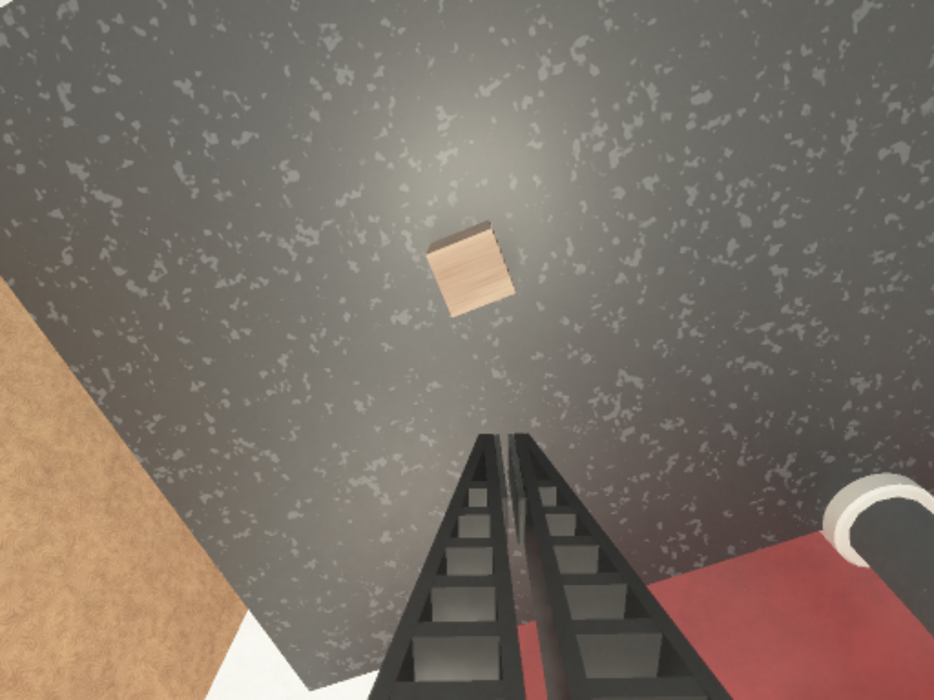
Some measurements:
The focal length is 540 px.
Prompt: How far left or right of the fingertips is the block (centimeters)? Answer in JSON. Use signs: + is left.
Response: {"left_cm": 0.7}

Prompt: Left of the end effector or right of it, where's the point at <745, 290>? Answer in JSON.
Response: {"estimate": "right"}

Prompt: I want to touch the point at <258, 483>. How should I move, in my own frame (centimeters)? Answer in JSON. Positive means left and up and forward.
Response: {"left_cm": 19.8, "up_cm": -19.3, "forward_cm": 28.6}

Prompt: Check whether the point at <338, 323> sits less than 20 cm away from the jaw tips. Answer in JSON.
Response: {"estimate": false}

Prompt: If the gripper moves 10 cm in the direction it points, is it still short of the block, or not? Answer in JSON.
Response: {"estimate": true}

Prompt: How much reach is still needed along the approach axis to get level with the point at <745, 290> (centimeters)? Answer in JSON.
Response: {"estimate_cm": 27.4}

